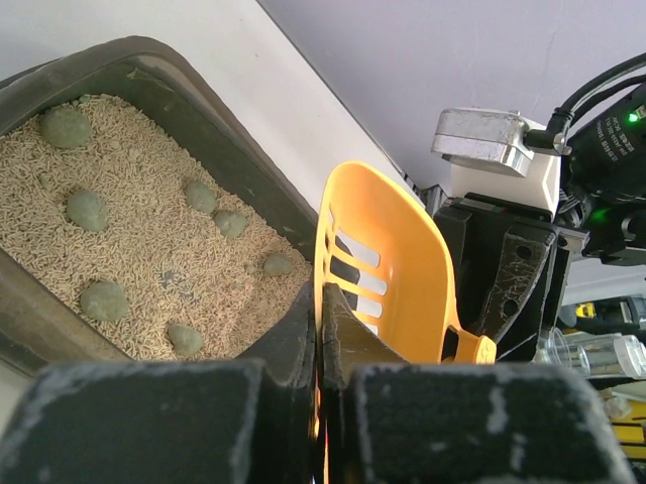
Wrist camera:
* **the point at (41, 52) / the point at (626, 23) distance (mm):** 730
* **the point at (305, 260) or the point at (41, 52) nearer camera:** point at (41, 52)
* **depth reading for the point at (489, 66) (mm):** 652
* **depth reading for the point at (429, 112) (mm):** 738
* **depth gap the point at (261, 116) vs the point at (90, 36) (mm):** 142
